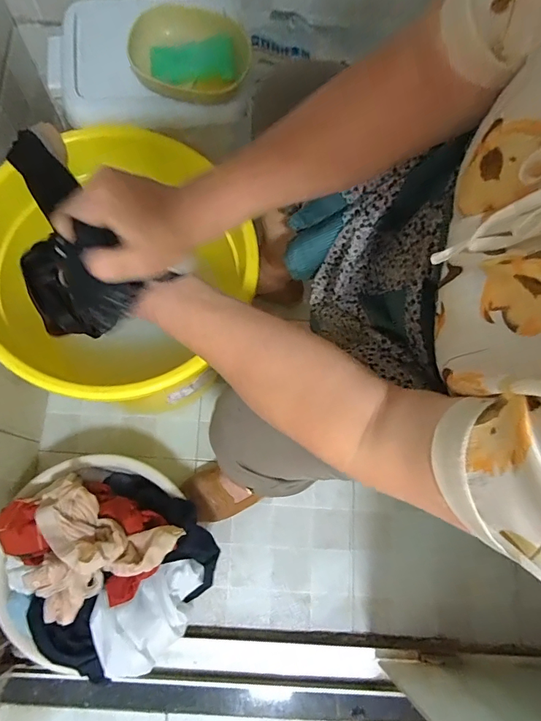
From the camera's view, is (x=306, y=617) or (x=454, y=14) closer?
(x=454, y=14)

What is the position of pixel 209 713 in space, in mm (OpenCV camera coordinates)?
(-99, 578, 605)

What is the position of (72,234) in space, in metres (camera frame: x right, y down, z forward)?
(-0.148, -0.089, 0.317)

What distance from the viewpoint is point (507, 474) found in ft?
0.659

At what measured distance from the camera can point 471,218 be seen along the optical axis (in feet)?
1.018

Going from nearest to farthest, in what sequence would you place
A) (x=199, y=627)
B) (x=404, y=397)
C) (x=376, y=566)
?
(x=404, y=397) < (x=199, y=627) < (x=376, y=566)

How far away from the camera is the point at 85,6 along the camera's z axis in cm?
63.6

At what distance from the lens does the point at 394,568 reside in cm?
73.5

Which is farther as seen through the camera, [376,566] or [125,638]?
[376,566]

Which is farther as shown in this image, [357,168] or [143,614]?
[143,614]

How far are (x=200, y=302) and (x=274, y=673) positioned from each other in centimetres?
63.9

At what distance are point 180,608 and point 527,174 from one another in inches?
23.59

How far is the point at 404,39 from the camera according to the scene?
337 mm

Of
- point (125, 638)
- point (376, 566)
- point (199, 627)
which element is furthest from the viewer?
point (376, 566)

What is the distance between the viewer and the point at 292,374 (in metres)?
0.317

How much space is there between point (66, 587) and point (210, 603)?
10.40 inches

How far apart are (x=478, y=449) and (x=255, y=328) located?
7.34 inches

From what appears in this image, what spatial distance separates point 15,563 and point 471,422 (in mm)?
663

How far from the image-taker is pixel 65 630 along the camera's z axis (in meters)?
0.513

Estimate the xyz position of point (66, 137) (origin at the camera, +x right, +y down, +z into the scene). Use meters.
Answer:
(-0.273, -0.287, 0.586)

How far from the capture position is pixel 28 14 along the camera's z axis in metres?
0.678

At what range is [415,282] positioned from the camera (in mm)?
407

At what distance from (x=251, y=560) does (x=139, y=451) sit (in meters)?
0.292
